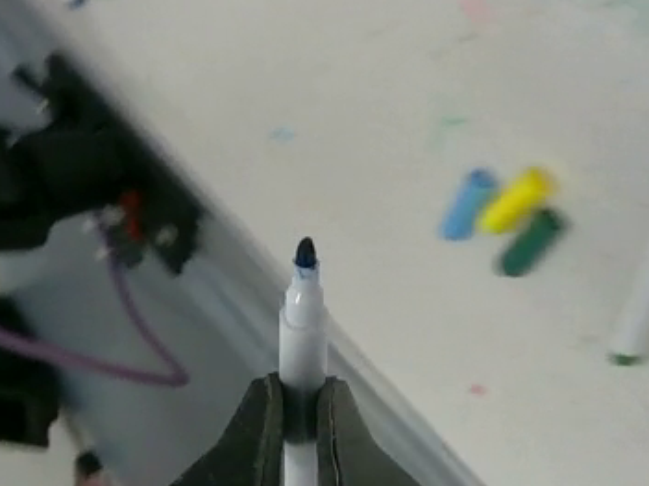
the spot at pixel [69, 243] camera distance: 701mm
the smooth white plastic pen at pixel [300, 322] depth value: 123mm
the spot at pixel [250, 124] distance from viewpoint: 398mm
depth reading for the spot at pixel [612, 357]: 259mm
